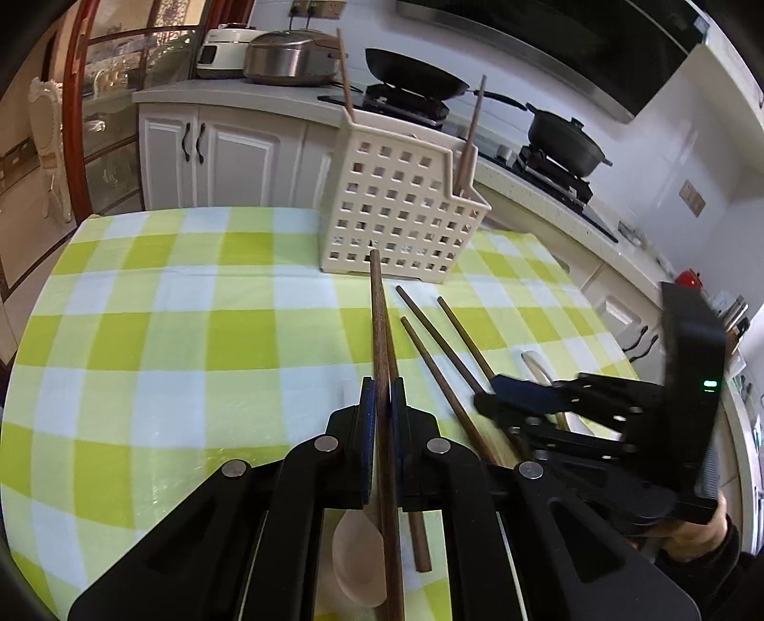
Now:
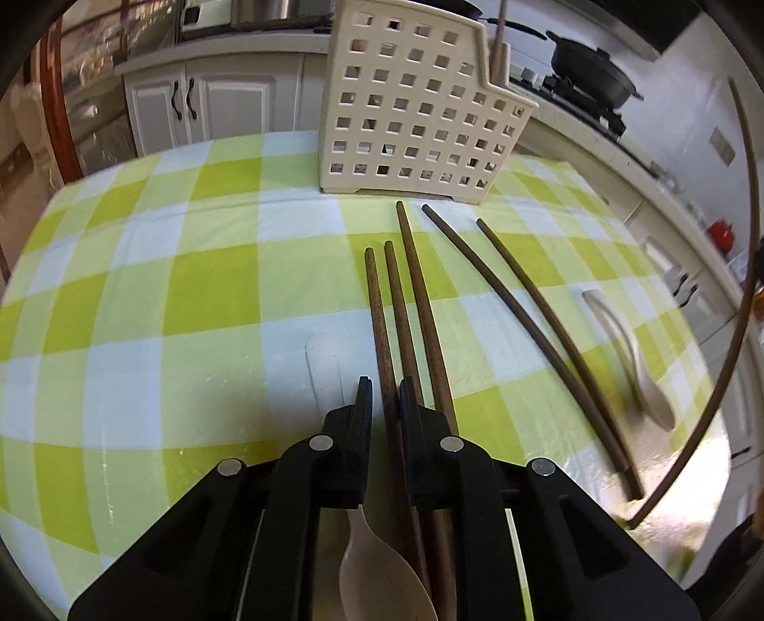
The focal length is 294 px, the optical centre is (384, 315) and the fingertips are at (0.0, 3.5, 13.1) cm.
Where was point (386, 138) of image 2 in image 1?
[372, 236]
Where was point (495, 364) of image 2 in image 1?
[441, 412]
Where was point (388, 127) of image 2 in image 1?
[374, 228]
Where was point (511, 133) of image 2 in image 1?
[468, 230]
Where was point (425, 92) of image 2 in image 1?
[404, 203]
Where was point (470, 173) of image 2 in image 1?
[434, 261]
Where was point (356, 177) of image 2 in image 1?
[348, 262]
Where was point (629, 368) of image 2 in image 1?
[562, 416]
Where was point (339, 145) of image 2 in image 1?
[337, 239]
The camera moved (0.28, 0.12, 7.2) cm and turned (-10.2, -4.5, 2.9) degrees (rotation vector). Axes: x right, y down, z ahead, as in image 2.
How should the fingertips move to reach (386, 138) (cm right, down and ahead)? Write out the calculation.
In image 1: (372, 236)
Lens distortion: too large to triangulate
Depth ≈ 17.0 cm
Right of the camera ≈ 0.1 cm
Down from the camera ≈ -11.8 cm
From the fingertips = (right, down, depth) - fingertips = (0.1, -11.8, 17.0) - (0.0, 3.5, 13.1) = (0.1, -15.3, 3.9) cm
If I closed now, would that point be between the fingertips? no
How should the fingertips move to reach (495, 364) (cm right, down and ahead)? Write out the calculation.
In image 1: (441, 412)
Lens distortion: too large to triangulate
Depth ≈ 15.2 cm
Right of the camera ≈ 6.1 cm
Down from the camera ≈ 2.7 cm
From the fingertips = (right, down, depth) - fingertips = (6.1, 2.7, 15.2) - (0.0, 3.5, 13.1) = (6.1, -0.8, 2.1) cm
If I closed now, would that point be between the fingertips? no
